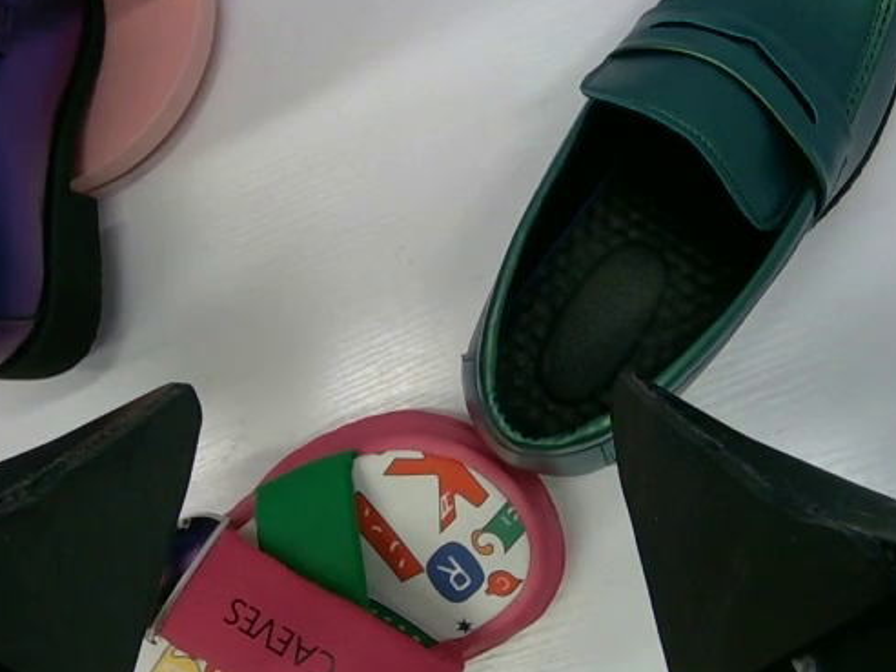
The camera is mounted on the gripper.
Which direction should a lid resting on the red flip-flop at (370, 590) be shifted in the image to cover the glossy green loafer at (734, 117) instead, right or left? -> right
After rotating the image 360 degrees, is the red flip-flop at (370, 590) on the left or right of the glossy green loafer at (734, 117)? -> left
